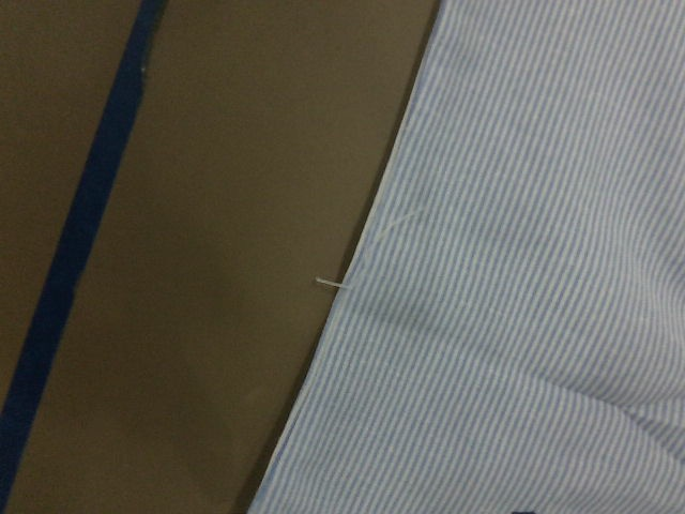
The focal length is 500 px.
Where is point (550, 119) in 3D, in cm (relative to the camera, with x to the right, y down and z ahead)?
(6.8, -4.6, 16.4)

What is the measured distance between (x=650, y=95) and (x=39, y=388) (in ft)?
0.720

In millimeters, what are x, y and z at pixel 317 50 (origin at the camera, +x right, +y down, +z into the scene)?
(-8, -68, 163)

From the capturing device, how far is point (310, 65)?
16.2cm

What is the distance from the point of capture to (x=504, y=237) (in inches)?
6.31

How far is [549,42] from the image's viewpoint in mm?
166

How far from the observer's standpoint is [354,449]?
0.158 m

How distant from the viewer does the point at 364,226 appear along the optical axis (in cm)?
16.4

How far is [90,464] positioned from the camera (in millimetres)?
154

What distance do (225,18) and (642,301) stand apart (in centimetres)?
16.4

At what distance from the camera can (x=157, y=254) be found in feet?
0.515

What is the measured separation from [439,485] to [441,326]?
0.165 feet

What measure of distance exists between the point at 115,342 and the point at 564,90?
16.6 centimetres

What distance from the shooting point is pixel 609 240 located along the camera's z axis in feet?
0.536

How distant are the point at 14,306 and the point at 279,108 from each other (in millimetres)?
103

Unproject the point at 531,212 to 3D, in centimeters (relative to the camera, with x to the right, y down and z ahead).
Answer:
(6.1, -1.5, 16.1)

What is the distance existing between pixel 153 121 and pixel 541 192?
126 millimetres

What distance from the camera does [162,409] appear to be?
156 millimetres
